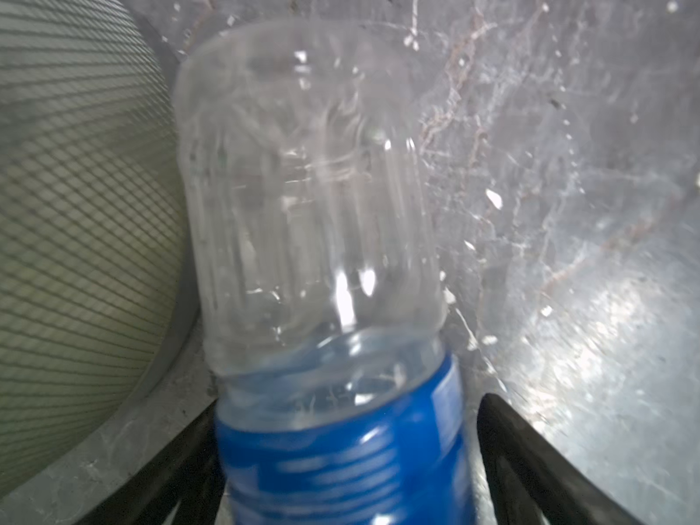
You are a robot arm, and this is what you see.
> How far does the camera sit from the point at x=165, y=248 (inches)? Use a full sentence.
Judging by eye, the point at x=165, y=248 is 4.2 inches from the camera.
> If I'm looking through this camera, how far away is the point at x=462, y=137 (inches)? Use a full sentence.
The distance from the camera to the point at x=462, y=137 is 4.1 inches.
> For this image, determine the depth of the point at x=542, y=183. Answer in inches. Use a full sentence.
The point at x=542, y=183 has a depth from the camera of 3.9 inches.
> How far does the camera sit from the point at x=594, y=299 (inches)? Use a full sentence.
The point at x=594, y=299 appears at a camera distance of 3.8 inches.
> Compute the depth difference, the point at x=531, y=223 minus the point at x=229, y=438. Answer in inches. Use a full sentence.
Taking the point at x=229, y=438 as the reference, the point at x=531, y=223 is farther away by 1.0 inches.
